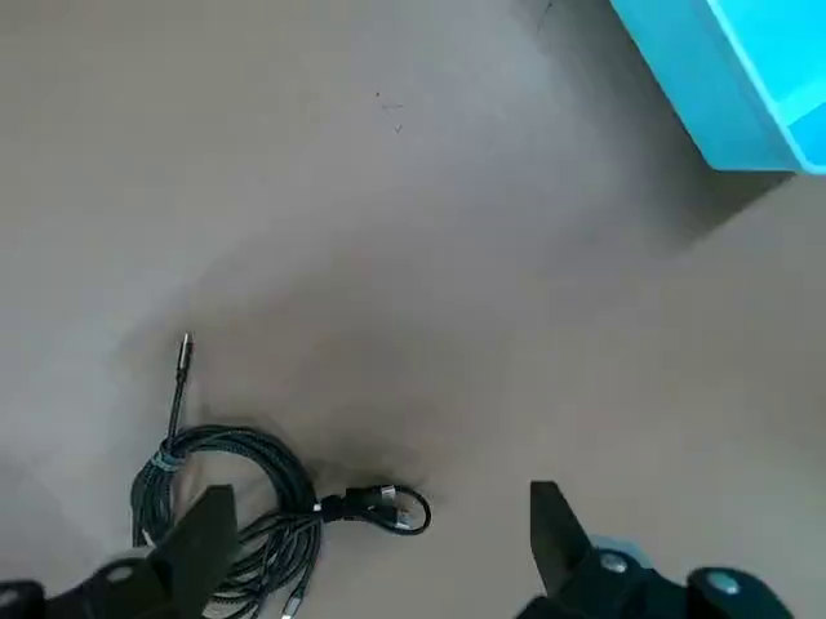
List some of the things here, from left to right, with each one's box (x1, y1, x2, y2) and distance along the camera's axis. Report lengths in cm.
coiled black cable: [130, 334, 431, 619]; 40.4 cm
blue plastic bin: [612, 0, 826, 174]; 25.7 cm

